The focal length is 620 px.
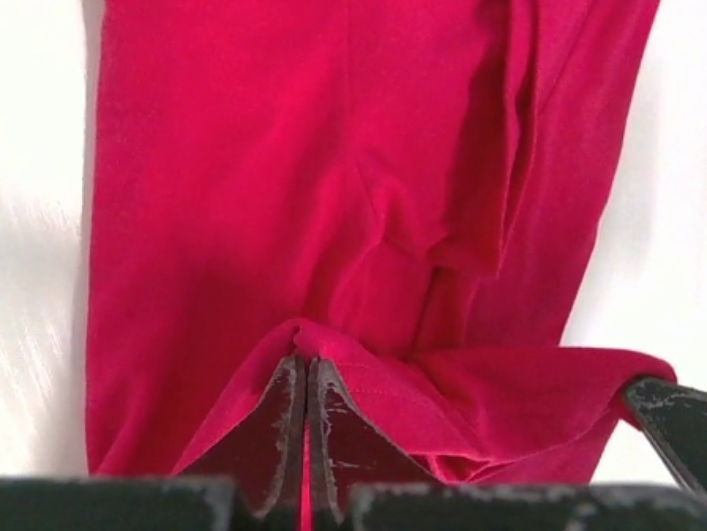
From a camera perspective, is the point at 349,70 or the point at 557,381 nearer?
the point at 349,70

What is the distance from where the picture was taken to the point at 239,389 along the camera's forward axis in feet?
0.558

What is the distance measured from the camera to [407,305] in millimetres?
230

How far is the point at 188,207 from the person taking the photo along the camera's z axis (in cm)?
17.3

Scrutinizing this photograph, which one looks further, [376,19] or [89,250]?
[376,19]

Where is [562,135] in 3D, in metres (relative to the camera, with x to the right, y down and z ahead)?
(0.088, -0.056, 0.257)

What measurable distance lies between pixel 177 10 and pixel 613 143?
0.657 feet

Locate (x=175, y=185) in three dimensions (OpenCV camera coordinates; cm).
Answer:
(-5.3, -2.4, 17.0)

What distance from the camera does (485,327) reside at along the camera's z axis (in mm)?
254

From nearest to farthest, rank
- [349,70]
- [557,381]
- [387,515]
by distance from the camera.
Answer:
1. [387,515]
2. [349,70]
3. [557,381]

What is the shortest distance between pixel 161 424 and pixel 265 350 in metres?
0.043

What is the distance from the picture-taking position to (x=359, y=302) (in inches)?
8.50

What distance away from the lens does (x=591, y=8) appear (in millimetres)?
243

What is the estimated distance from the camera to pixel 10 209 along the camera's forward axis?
0.147 metres

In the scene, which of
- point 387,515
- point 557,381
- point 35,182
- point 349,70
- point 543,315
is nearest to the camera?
point 387,515

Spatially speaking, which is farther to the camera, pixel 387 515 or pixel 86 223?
pixel 86 223

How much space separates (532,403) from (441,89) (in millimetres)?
125

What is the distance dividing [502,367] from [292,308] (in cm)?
8.9

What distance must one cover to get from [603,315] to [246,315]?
0.694 feet

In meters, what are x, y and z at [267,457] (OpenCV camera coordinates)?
(-0.012, 0.026, 0.079)

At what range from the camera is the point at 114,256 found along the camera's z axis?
0.165 meters

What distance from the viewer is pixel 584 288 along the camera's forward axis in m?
0.300

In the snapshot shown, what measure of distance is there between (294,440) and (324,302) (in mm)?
118
